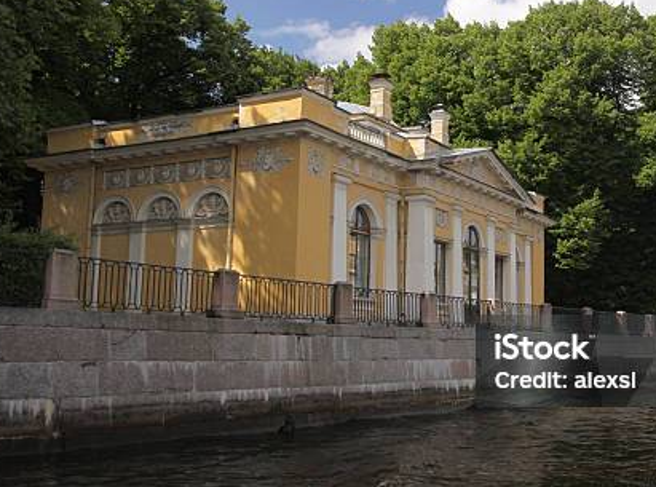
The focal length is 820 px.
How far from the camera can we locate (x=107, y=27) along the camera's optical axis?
845 inches

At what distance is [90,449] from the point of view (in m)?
10.7

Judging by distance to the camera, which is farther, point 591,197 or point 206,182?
point 591,197

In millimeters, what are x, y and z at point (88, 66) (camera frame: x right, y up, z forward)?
(-7099, 5278, 25060)

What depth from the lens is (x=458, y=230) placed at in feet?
77.4

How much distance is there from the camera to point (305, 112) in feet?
60.5

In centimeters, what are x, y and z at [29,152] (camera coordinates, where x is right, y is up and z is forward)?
(-755, 231, 2149)

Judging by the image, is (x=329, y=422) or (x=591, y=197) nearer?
(x=329, y=422)

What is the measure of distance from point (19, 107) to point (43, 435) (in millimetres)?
6922

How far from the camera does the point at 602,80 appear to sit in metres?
31.6

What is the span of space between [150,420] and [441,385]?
26.5 ft

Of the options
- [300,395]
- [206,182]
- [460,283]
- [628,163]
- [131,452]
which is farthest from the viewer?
[628,163]

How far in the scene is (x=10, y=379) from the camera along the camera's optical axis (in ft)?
32.9

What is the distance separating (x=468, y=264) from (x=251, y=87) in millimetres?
10161

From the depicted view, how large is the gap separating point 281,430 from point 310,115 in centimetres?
787

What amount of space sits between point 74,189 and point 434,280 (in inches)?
390

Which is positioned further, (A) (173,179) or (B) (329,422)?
(A) (173,179)

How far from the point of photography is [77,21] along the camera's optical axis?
20.9m

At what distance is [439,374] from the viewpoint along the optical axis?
58.9 feet

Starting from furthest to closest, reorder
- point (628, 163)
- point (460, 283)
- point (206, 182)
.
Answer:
point (628, 163)
point (460, 283)
point (206, 182)

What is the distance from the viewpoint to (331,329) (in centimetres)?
1500

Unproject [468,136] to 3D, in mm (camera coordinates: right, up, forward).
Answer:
(5548, 4224, 32160)

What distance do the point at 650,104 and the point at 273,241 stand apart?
63.5 ft
